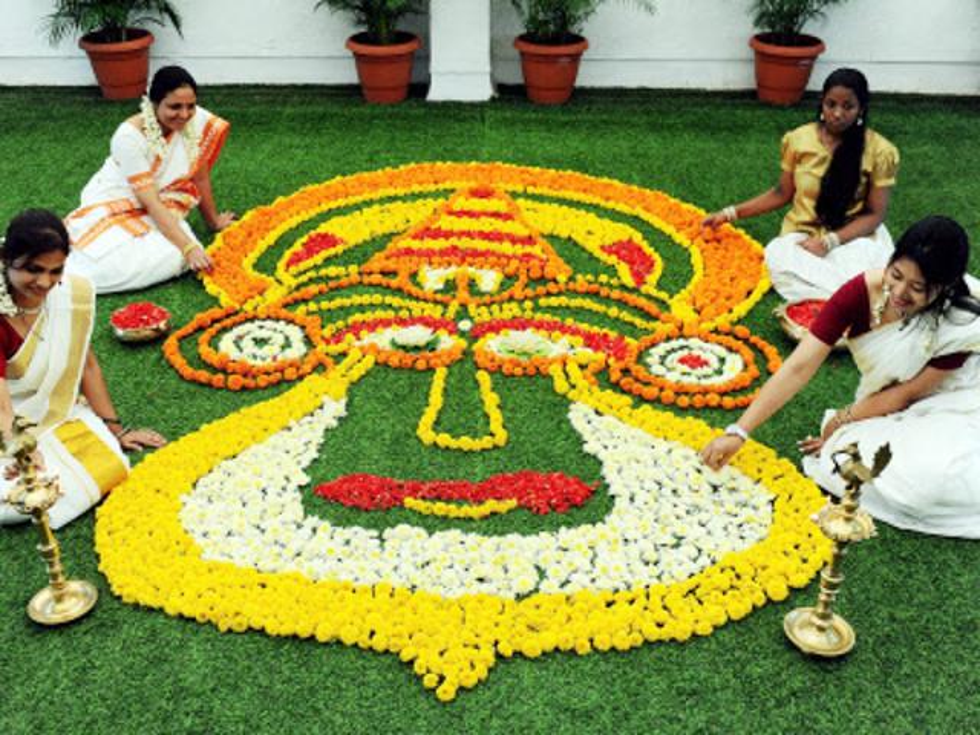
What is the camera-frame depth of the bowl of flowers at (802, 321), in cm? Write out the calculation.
Opposite edges: (773, 310), (846, 343)
True span parallel to the image plane ≈ 39.4 cm
Span in pixels = √((846 - 773)² + (343 - 310)²) = 80 px
Focal length ≈ 1010 px
Distance = focal length · true span / span in pixels = 1010 · 39.4 / 80 = 497.4 cm
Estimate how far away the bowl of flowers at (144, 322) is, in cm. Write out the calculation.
Opposite edges: (110, 326), (171, 318)
True span parallel to the image plane ≈ 29.8 cm
Span in pixels = √((171 - 110)² + (326 - 318)²) = 62 px
Distance = focal length · true span / span in pixels = 1010 · 29.8 / 62 = 485.5 cm
